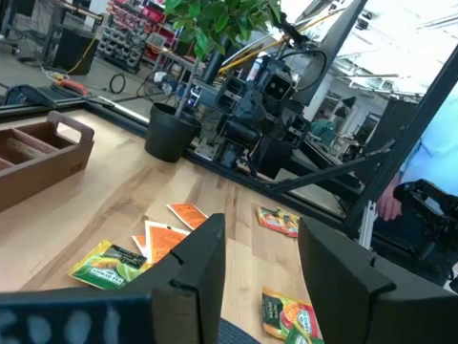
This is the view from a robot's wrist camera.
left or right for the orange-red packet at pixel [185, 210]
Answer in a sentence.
In this image, the orange-red packet at pixel [185, 210] sits on the gripper's left.
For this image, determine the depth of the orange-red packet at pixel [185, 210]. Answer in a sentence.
In this image, the depth of the orange-red packet at pixel [185, 210] is roughly 509 millimetres.
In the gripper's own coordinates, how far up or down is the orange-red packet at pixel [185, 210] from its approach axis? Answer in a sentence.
The gripper's vertical error to the orange-red packet at pixel [185, 210], expressed in its own frame, is 174 millimetres down.
